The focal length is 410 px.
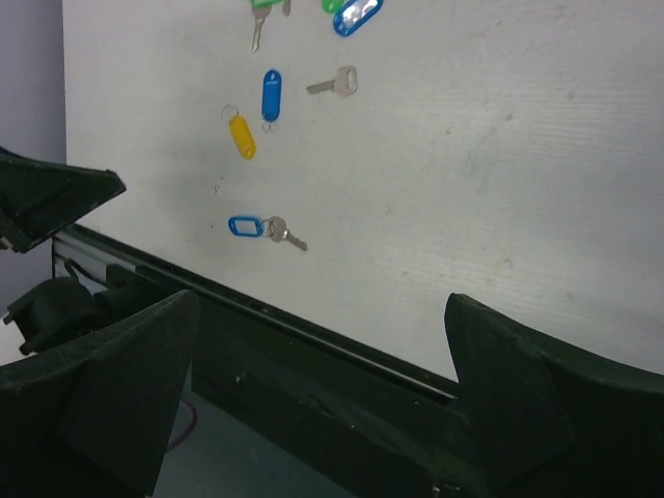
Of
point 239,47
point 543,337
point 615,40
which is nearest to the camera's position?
point 543,337

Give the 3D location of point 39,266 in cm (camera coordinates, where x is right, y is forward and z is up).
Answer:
(-50.9, 70.9, -3.2)

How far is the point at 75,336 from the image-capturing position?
17.73 inches

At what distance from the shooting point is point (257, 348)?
456 mm

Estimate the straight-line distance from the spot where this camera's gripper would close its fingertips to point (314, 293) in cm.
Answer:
25.4

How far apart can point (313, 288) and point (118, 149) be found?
1.216ft

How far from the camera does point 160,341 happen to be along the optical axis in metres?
0.112

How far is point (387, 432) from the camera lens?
372 millimetres

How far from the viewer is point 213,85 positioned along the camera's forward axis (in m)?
0.445

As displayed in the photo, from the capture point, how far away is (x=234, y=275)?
1.527 ft

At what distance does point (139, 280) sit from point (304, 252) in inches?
11.65

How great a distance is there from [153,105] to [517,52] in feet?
1.392

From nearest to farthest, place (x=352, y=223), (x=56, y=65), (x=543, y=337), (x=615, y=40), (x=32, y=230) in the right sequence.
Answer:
(x=543, y=337)
(x=615, y=40)
(x=32, y=230)
(x=352, y=223)
(x=56, y=65)

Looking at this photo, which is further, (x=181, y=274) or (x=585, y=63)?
(x=181, y=274)

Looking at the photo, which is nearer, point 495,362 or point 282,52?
point 495,362

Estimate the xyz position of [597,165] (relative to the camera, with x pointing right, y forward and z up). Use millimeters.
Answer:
(170, 257, 52)

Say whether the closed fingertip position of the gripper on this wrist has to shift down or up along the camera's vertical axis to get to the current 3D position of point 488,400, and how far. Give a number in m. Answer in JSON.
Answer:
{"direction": "down", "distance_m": 0.023}

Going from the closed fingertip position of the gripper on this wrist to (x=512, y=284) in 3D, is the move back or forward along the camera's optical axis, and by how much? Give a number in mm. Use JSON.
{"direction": "forward", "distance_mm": 147}

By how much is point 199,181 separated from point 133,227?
0.544 feet

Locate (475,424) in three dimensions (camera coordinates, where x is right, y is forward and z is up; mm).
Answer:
(43, 119, -52)

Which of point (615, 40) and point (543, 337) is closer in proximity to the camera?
point (543, 337)

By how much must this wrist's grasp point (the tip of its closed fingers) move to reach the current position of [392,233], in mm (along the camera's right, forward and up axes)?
(56, 196, 30)

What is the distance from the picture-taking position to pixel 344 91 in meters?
0.353

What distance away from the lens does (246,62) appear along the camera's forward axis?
413 millimetres

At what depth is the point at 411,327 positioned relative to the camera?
1.139 ft

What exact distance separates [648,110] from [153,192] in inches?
20.28

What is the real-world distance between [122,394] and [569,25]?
12.25 inches
